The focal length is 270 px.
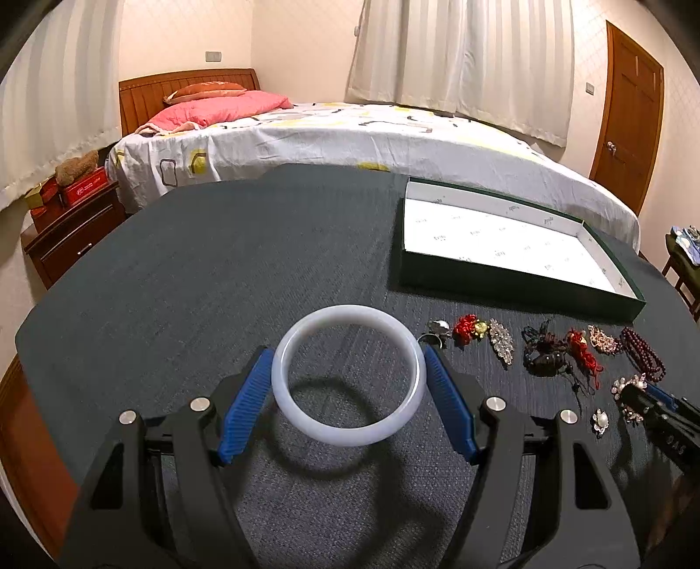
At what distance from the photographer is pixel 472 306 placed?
0.713ft

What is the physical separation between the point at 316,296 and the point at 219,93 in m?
1.428

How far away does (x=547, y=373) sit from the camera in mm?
161

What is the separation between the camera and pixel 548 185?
496mm

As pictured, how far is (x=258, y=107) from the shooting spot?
3.843 ft

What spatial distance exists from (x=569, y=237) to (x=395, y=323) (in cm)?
42.8

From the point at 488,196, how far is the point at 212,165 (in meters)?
0.751

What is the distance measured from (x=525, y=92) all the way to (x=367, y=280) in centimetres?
204.4

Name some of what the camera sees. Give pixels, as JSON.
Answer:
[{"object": "white bangle", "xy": [348, 426]}]

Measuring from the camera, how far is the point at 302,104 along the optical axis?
5.653 ft

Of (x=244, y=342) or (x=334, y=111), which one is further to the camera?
(x=334, y=111)

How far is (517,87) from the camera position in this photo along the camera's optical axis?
1214 mm

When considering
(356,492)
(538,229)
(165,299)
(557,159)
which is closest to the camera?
(356,492)

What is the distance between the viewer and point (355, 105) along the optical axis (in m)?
1.579

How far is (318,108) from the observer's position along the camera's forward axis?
4.447ft

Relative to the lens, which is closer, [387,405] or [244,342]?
[387,405]

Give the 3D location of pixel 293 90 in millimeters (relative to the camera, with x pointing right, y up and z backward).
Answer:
(-457, 1564, -1745)

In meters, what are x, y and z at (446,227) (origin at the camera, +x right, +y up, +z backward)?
(0.124, 0.071, -0.324)
